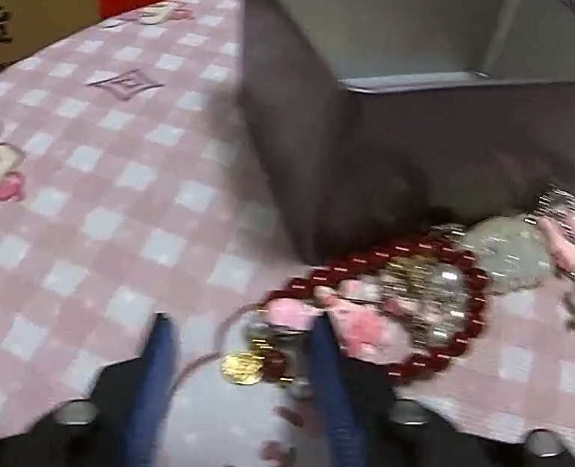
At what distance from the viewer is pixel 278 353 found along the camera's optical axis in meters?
0.128

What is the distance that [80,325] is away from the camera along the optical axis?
12.5cm

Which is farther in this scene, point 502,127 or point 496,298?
point 496,298

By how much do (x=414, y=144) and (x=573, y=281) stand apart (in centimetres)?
9.8

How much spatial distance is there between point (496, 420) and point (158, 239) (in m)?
0.122

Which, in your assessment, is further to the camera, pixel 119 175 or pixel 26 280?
pixel 119 175

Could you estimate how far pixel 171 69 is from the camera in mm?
205

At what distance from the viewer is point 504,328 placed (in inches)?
5.53

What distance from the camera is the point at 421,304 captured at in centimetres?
13.7

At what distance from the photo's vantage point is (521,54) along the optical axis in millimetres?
200

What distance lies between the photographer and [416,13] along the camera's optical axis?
0.190m

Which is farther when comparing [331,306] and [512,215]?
[512,215]

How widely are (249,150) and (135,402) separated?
0.382 feet

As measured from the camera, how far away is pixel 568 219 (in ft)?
0.526

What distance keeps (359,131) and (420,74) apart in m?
0.140

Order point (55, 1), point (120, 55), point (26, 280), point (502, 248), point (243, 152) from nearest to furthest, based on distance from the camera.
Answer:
point (26, 280) < point (502, 248) < point (243, 152) < point (120, 55) < point (55, 1)

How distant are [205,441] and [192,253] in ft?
0.198

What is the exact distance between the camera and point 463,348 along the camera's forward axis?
12.9 cm

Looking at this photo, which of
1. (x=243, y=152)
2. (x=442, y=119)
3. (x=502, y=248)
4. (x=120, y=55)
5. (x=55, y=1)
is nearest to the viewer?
(x=442, y=119)

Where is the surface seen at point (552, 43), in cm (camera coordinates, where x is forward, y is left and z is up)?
(17.8, -12.7, 8.6)

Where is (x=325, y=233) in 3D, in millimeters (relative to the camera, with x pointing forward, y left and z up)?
(137, -11, 0)

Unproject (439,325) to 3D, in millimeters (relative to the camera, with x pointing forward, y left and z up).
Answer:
(133, -46, -28)

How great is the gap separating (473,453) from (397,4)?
0.180m
